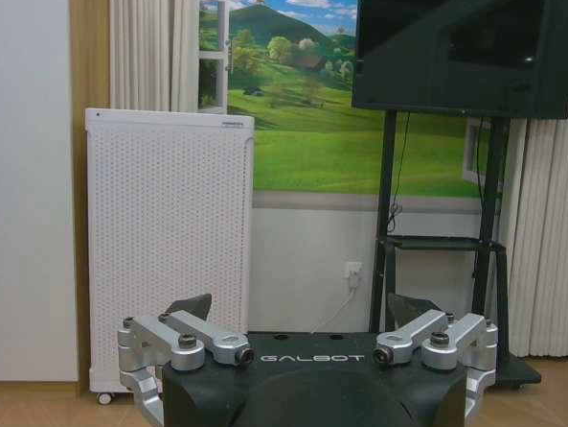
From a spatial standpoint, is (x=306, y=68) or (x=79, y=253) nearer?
(x=79, y=253)

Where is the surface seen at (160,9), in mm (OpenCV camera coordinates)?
(-512, -845, 1557)

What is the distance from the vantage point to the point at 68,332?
1.358 m

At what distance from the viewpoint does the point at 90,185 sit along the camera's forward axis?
4.145 ft

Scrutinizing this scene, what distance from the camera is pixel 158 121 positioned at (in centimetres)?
125.3

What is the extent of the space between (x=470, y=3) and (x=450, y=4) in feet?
0.276

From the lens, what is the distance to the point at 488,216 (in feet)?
5.916

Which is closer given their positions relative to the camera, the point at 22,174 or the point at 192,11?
the point at 22,174

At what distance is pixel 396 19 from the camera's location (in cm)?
150.3

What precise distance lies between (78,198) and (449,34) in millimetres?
1565

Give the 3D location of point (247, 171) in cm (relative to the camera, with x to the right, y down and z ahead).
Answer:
(-12.6, -14.5, 130.7)

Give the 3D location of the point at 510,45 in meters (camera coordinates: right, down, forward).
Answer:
(0.936, -0.694, 1.566)

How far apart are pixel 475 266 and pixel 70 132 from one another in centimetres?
182.8

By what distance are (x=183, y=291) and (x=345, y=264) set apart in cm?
88.0

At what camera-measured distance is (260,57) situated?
1.752 meters

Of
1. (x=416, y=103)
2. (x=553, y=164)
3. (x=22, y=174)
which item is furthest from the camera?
(x=553, y=164)

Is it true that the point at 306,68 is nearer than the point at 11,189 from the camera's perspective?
No

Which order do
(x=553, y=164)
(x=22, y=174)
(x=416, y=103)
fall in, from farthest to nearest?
(x=553, y=164) > (x=416, y=103) > (x=22, y=174)

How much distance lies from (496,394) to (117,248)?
1615 millimetres

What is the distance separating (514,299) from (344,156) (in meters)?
1.076

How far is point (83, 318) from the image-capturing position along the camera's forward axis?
4.508ft

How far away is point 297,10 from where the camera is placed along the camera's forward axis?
68.32 inches

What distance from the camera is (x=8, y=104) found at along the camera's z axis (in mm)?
1242
